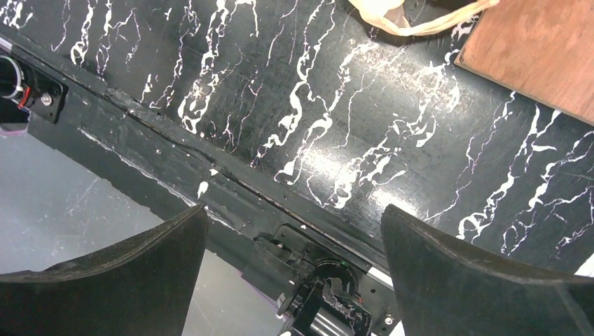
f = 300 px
- Along the approach vector, what's the offset from the TCP to the peach plastic bag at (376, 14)? Roughly is fine.
- 22 cm
- Moving forward 10 cm along where it's aimed, does the hand stay short of the wooden board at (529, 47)? Return a boolean.
- True
- How far is the wooden board displaced sideways from the gripper fingers? Roughly is fine.
- 24 cm right
- Would the gripper have to move left or right to meet the peach plastic bag?
- Right
